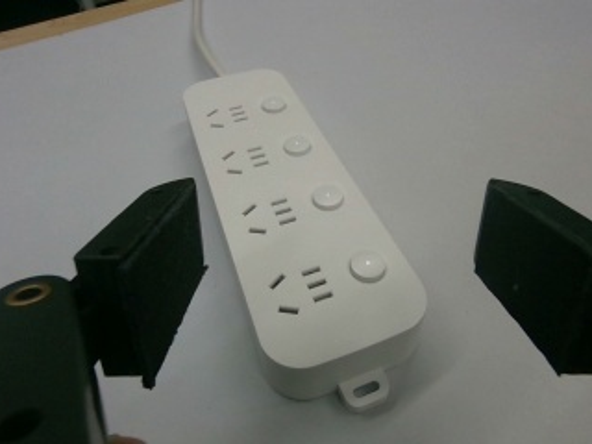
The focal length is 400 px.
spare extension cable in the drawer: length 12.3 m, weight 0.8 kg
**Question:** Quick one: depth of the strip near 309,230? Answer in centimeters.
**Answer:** The depth is 17.9 cm.

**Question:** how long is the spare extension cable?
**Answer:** 12.3 m

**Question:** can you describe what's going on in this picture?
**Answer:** a white power strip with four outlets and four round buttons is lying on a pale surface, with its cord running off toward the back. two dark gripper fingers are open on either side of the view.

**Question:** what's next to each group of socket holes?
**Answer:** there's a round white button next to each group of socket holes.

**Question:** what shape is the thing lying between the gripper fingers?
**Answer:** it's a long rectangle with rounded corners.

